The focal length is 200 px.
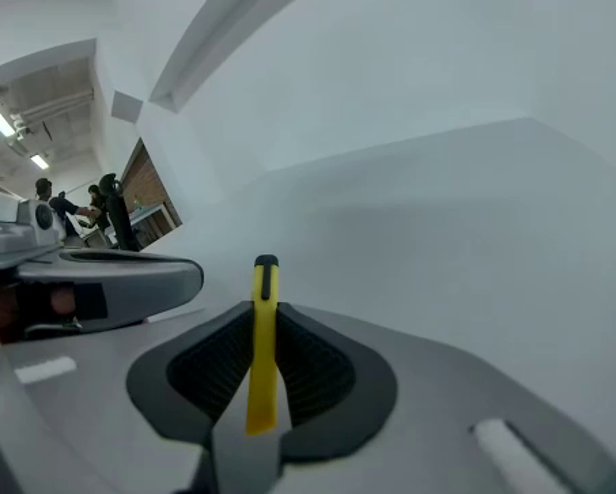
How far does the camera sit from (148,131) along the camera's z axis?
0.937m

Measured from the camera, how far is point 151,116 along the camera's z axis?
842 millimetres

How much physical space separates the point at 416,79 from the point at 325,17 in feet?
1.064

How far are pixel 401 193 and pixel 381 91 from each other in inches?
15.53

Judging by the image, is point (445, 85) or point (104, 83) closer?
point (445, 85)

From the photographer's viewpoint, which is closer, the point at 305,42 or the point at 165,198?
the point at 305,42

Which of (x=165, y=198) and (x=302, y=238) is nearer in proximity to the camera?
(x=302, y=238)

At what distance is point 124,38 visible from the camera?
534 millimetres

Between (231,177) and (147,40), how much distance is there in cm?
91.4

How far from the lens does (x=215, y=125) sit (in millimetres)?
867

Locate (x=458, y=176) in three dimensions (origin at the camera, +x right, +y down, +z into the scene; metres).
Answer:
(0.247, -0.102, 0.289)

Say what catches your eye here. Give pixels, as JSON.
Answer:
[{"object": "utility knife", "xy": [264, 369]}]

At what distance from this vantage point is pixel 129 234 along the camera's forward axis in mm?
1190

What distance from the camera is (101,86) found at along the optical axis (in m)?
0.706

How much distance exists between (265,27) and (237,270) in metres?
0.794

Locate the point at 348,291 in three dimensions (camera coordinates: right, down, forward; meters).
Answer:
(0.039, 0.043, 0.201)

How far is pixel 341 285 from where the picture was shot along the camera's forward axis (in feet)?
0.690

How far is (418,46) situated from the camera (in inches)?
13.99
